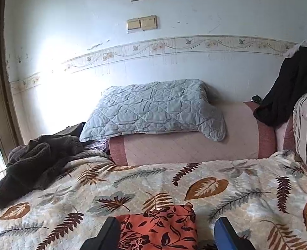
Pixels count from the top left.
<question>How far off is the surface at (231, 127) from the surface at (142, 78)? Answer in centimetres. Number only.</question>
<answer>57.8</answer>
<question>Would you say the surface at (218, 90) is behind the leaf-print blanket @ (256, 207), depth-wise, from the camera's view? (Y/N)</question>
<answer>Y</answer>
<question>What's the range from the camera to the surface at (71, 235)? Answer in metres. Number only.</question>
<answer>0.458</answer>
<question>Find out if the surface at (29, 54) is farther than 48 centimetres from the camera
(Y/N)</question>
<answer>Y</answer>
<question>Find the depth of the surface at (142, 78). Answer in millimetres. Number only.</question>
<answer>1122</answer>
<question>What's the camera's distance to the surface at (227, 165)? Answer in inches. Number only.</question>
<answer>30.0</answer>
